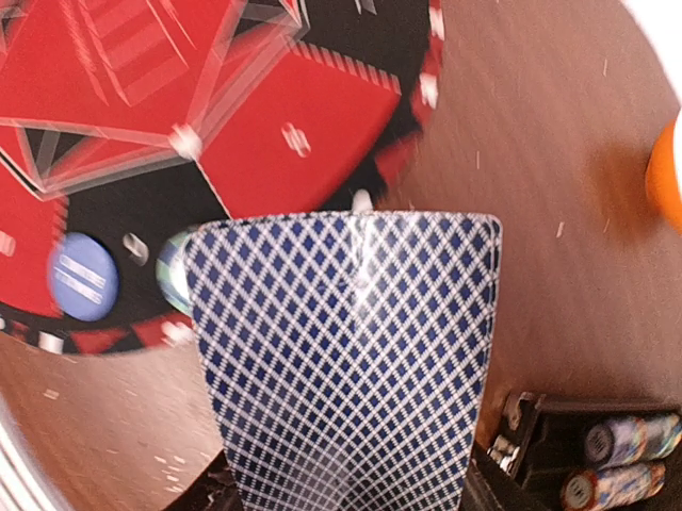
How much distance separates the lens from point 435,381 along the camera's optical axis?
69 millimetres

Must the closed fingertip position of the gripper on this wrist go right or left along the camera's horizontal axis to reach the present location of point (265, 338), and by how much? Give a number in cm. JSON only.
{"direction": "left", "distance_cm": 1.7}

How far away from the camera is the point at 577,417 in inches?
7.83

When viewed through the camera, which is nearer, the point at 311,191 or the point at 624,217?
the point at 311,191

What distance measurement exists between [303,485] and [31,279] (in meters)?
0.220

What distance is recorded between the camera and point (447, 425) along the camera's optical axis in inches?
2.71

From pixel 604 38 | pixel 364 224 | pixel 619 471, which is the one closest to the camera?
pixel 364 224

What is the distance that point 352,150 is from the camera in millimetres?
203

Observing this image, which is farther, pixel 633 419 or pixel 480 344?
pixel 633 419

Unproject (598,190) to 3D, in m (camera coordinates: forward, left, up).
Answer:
(0.234, -0.197, 0.049)

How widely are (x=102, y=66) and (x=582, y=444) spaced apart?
0.433m

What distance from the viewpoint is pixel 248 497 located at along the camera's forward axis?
0.205ft

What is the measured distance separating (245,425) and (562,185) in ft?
0.833

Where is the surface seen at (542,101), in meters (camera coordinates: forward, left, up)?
(0.229, -0.148, 0.114)

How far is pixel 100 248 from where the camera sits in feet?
0.582

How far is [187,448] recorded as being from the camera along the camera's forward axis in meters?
0.184

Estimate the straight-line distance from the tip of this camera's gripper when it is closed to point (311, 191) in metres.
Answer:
0.141

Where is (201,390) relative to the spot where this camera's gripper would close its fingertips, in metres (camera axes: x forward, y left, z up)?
(0.096, 0.085, -0.025)

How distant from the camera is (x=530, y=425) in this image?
18.2 cm

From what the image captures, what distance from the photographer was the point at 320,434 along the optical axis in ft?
0.224

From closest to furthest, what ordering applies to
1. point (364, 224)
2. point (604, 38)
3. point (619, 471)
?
point (364, 224) < point (619, 471) < point (604, 38)

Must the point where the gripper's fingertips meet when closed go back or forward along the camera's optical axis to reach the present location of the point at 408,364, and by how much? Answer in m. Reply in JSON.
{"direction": "back", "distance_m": 0.023}

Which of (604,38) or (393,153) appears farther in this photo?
(604,38)

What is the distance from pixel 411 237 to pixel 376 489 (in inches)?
2.29

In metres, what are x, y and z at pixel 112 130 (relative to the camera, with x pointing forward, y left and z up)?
(0.183, 0.144, 0.075)

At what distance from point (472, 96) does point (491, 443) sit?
0.781 feet

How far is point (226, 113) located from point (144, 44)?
85 millimetres
